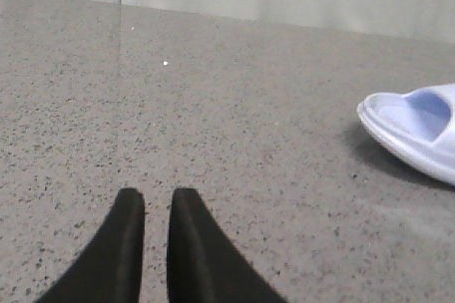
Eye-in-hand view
**Question:** In the approach direction, what's the distance between the fingertips and the slipper seen at x=428, y=126?
**Answer:** 19.1 centimetres in the pointing direction.

**Question:** Exercise: find the lateral displacement from the fingertips to the slipper seen at x=428, y=126.
**Answer:** Close to 17.7 centimetres to the right.

